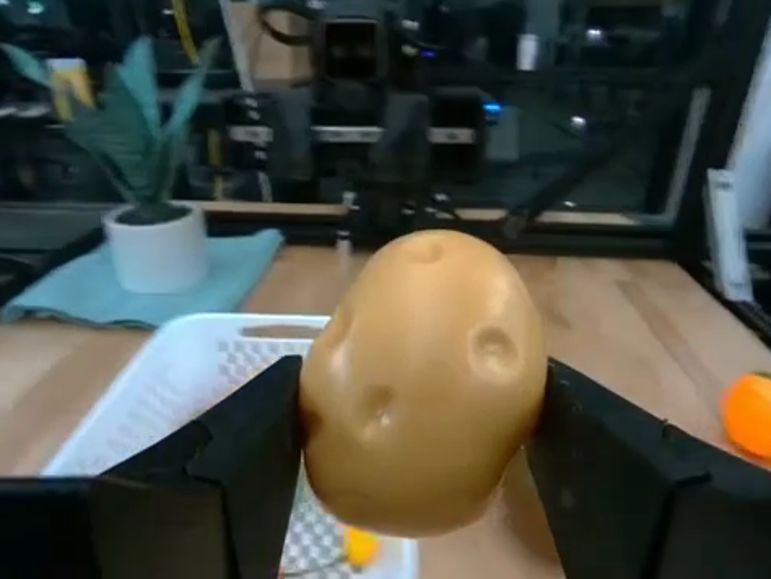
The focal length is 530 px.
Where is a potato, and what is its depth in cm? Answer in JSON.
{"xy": [423, 379], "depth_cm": 8.1}
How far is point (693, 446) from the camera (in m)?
0.066
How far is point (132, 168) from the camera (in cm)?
49.2
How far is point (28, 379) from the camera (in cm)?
40.6
